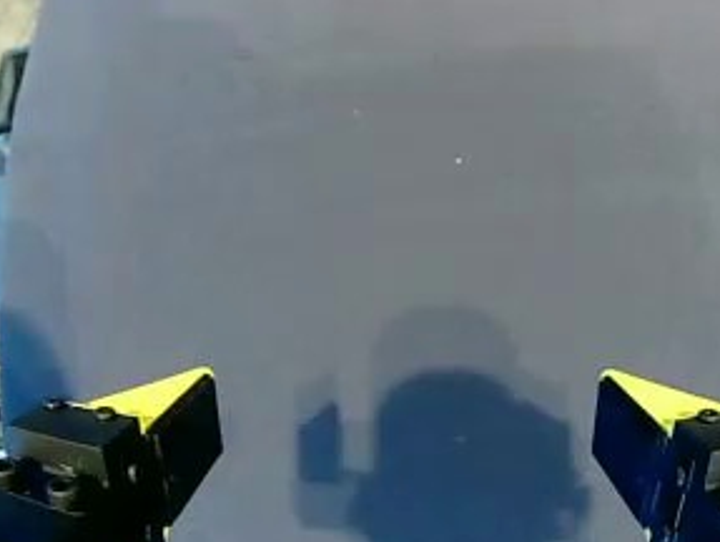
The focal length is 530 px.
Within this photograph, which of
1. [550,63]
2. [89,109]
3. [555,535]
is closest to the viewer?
[555,535]

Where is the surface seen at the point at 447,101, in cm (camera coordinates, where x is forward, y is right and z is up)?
(26.5, 4.6, 8.9)

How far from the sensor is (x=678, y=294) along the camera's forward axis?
0.752ft

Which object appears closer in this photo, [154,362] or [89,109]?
[154,362]

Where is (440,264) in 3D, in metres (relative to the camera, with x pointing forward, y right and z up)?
(0.253, 0.039, 0.003)

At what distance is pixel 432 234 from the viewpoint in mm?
256

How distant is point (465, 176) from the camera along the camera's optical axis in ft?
0.84

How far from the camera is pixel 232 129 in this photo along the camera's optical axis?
0.28 metres

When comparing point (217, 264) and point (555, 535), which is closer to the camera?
point (555, 535)

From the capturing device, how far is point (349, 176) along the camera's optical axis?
0.27m

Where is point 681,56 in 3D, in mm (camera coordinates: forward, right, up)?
(246, 186, 119)

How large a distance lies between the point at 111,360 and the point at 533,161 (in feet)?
0.83

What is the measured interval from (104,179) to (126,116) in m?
0.04

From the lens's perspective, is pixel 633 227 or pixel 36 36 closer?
pixel 633 227

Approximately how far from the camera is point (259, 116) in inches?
11.12

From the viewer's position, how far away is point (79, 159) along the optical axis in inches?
11.86

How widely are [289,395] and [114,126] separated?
19.7cm

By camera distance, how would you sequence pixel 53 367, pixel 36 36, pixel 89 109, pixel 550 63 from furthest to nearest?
pixel 36 36 > pixel 89 109 > pixel 53 367 > pixel 550 63

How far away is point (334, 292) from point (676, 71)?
0.23 meters

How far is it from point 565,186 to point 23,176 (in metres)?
0.34

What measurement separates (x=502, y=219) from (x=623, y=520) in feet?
0.55

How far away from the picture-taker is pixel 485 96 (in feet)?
0.86

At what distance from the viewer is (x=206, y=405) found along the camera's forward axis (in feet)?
0.38
